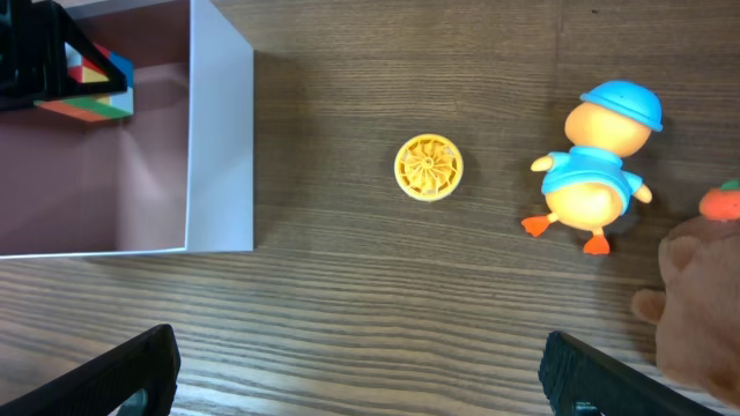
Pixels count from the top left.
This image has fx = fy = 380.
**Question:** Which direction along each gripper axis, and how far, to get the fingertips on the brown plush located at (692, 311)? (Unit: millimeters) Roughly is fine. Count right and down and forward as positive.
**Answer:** (196, 80, 108)

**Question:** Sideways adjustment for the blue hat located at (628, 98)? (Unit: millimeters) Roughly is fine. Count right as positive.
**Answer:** 168

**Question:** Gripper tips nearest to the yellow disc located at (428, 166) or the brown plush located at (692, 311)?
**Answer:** yellow disc

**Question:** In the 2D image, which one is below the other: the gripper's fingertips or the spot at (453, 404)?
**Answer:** The spot at (453, 404).

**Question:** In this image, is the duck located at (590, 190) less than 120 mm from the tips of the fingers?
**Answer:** No.

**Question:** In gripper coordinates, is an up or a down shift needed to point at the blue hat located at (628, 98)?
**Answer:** up

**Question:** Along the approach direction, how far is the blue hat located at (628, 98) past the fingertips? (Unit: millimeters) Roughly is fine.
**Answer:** 177

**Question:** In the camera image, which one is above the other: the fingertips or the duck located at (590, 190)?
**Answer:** The duck located at (590, 190).

